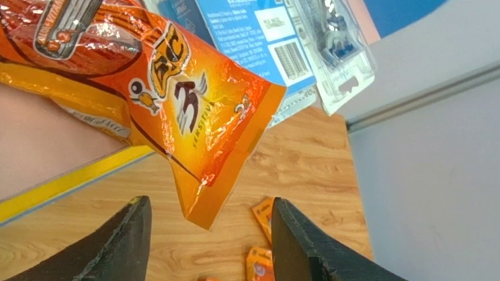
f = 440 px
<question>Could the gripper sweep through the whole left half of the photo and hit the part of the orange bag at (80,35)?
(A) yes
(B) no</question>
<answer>A</answer>
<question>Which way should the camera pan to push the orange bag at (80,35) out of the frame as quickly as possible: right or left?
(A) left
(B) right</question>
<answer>B</answer>
